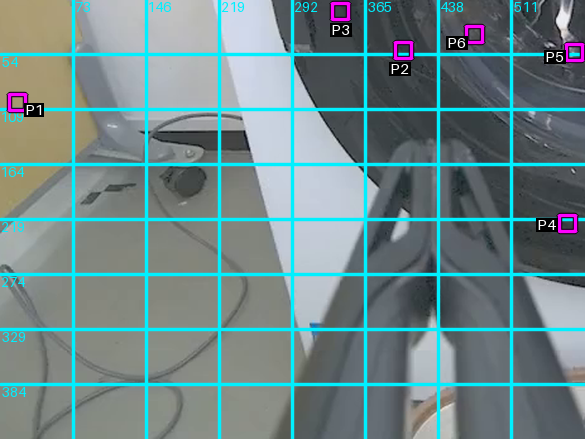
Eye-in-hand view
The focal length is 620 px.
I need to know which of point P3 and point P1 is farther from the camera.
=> point P1
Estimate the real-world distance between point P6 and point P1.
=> around 81.1 centimeters
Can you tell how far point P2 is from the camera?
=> around 40.6 centimeters
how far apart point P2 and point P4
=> around 17.3 centimeters
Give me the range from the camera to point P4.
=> around 42.6 centimeters
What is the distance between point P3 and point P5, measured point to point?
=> around 18.1 centimeters
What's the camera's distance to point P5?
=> around 42.0 centimeters
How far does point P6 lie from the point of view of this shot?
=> around 42.1 centimeters
